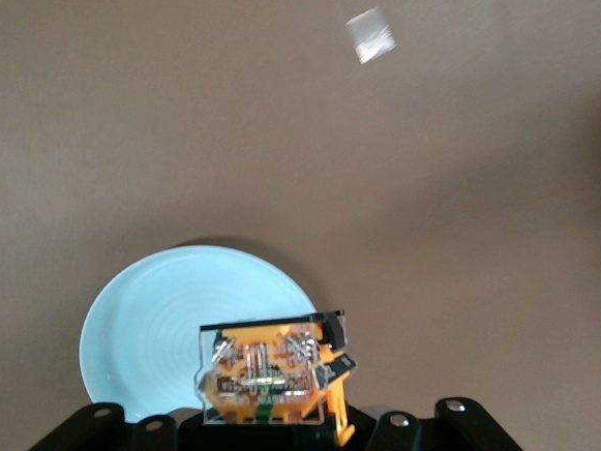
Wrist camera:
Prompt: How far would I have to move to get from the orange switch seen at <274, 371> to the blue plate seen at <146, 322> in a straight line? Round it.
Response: About 23 cm.

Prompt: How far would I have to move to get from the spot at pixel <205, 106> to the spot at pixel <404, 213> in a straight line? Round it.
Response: About 17 cm.

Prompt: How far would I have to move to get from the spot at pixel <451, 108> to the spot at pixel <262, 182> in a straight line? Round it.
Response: About 15 cm.

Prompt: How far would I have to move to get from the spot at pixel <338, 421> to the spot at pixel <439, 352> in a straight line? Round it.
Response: About 26 cm.

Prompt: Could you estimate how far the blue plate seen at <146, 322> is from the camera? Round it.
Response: About 31 cm.

